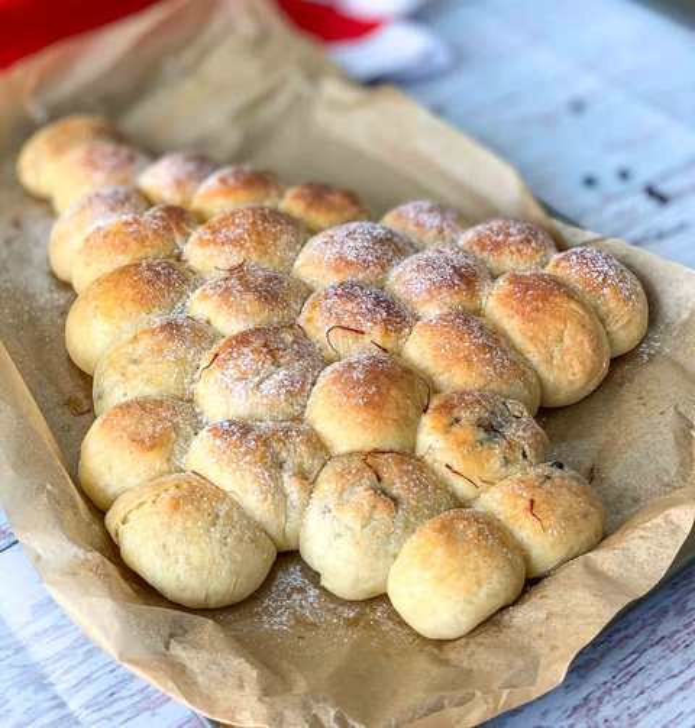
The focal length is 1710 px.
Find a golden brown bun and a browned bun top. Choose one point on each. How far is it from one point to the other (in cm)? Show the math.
Golden brown bun: pixel (190, 542), depth ≈ 61.0 cm
Browned bun top: pixel (367, 518), depth ≈ 61.1 cm
Gap across the image ≈ 6.4 cm
Depth gap = 61.1 − 61.0 = 0.1 cm
Distance = √(gap across the image² + depth gap²) = √(6.4² + 0.1²) = 6.4 cm
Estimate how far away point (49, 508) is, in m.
0.625
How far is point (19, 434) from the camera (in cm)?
65.3
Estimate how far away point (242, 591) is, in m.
0.617
